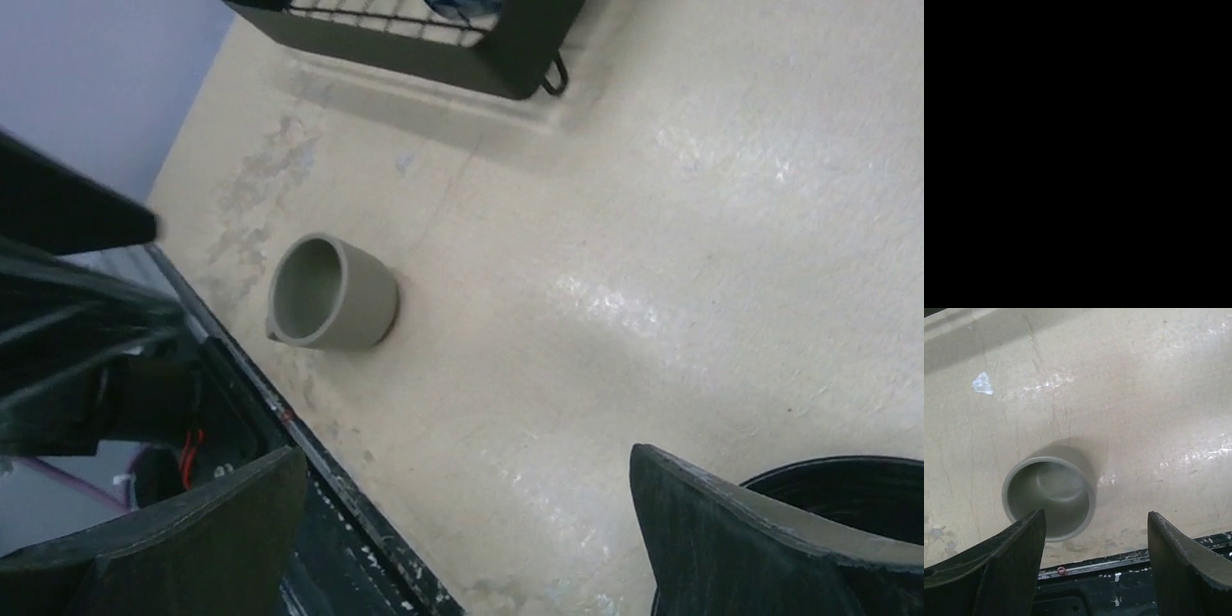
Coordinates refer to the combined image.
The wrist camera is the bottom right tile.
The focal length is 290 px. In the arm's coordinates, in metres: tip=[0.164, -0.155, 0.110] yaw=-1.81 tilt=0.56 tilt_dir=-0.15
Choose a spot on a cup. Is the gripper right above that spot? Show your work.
Cup: pixel (1049, 497)
Going straight down, the gripper lands at: (1107, 463)
Offset right in the picture ~ -0.050 m
Offset up in the picture ~ -0.030 m
Picture right, in the arm's axes = (cos(yaw), sin(yaw)) = (cos(-1.81), sin(-1.81)) = (-0.237, -0.972)
Picture up, in the arm's axes = (-sin(yaw), cos(yaw)) = (0.972, -0.237)
Move = offset right * picture right + offset up * picture up = -0.050 * (-0.237, -0.972) + (-0.030) * (0.972, -0.237) = (-0.017, 0.056) m
Target = tip + move = (0.164, -0.155) + (-0.017, 0.056) = (0.147, -0.099) m
Distance to move = sqrt((-0.017)**2 + 0.056**2) = 0.059 m
Lined up (within 0.02 m)? 0.059 >= 0.02, so no
